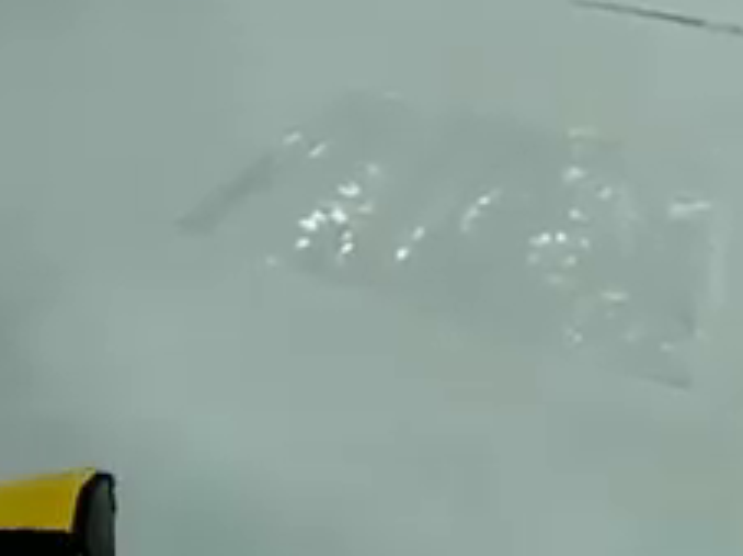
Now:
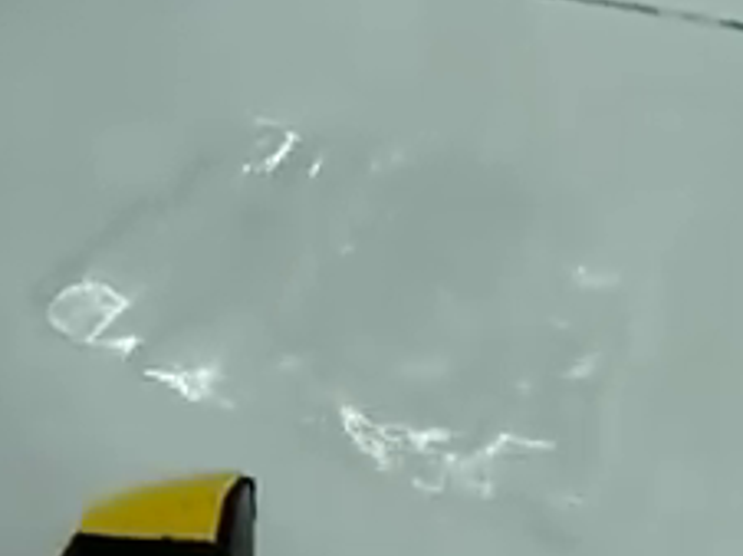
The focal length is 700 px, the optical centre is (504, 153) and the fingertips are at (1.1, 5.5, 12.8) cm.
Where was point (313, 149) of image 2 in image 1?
[400, 129]
